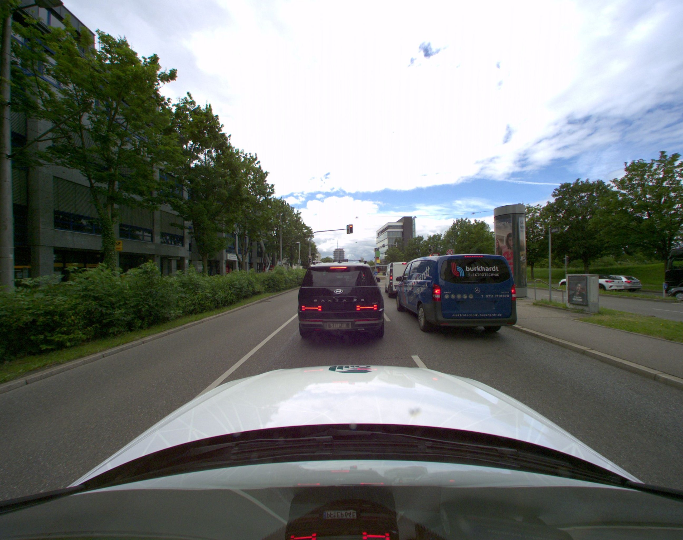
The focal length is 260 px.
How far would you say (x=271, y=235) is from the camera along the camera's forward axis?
44.3m

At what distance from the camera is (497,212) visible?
45.3 feet

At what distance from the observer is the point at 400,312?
29.7 ft

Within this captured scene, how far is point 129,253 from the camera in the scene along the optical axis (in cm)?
1971

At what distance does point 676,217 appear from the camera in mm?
19653

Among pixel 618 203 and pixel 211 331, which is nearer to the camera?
pixel 211 331

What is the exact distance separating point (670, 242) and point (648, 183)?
18.2ft

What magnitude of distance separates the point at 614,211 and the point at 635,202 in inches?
66.3

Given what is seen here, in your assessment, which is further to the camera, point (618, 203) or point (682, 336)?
point (618, 203)

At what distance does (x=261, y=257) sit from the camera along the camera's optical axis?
46046 millimetres

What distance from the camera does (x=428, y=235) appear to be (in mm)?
60474

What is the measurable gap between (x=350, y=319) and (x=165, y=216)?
2351cm

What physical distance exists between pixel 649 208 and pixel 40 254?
43549 millimetres

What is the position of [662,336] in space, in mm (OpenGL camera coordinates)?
(6346, -1350, -5122)

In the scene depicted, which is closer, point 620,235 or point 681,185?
point 681,185

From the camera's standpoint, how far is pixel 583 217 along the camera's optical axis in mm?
30881

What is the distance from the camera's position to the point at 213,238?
19067 millimetres

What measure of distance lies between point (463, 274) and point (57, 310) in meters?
8.25

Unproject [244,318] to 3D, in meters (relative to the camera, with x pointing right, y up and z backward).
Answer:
(-3.57, -1.70, -8.92)

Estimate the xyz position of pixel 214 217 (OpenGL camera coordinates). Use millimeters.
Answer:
(-10885, 4155, -21178)

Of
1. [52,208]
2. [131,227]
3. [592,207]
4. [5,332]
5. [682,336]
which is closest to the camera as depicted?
[5,332]

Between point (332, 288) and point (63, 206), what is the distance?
18.2 meters

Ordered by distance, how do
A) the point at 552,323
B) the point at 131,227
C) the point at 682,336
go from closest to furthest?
1. the point at 682,336
2. the point at 552,323
3. the point at 131,227
